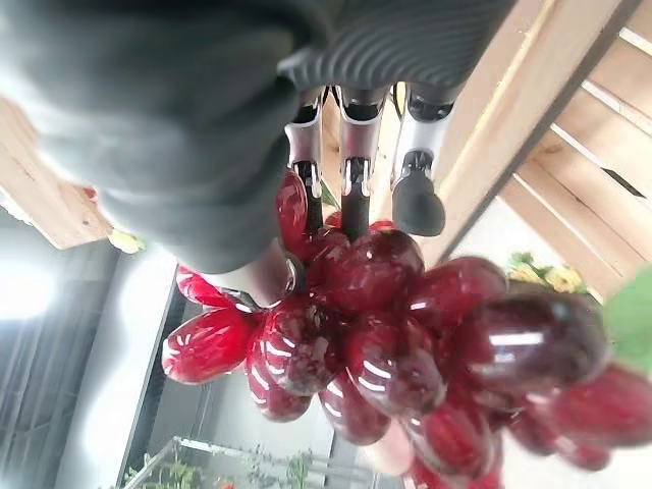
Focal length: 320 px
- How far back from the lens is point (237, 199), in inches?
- That's 2.5 inches.
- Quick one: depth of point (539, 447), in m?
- About 0.092 meters.
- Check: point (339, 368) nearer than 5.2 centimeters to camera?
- No
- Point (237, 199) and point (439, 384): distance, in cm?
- About 6.8 centimeters apart.
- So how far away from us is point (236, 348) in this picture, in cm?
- Around 11.5 centimeters.
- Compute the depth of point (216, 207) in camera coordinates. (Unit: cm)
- Estimated at 6.1 centimeters.
